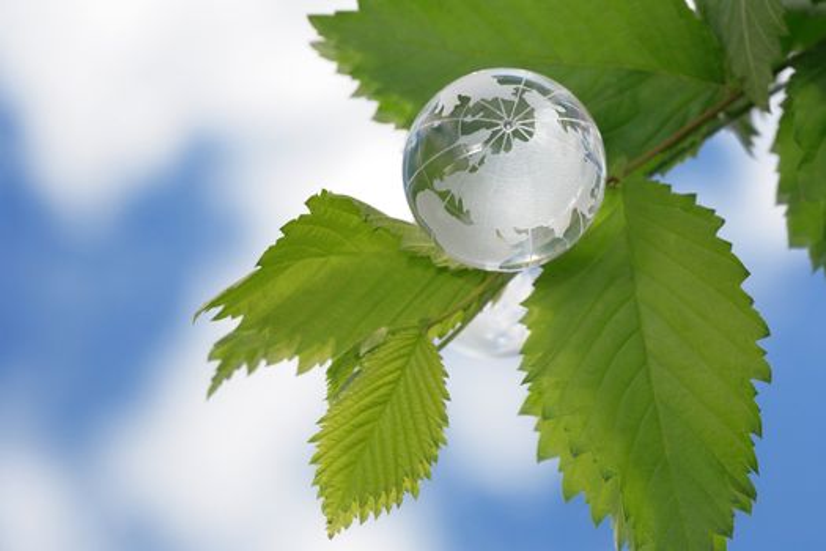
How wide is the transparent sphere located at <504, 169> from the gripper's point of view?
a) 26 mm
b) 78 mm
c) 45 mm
c) 45 mm
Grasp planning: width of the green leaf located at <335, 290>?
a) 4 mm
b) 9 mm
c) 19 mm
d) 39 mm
d) 39 mm
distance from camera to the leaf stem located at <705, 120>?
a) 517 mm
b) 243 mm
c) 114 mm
a) 517 mm
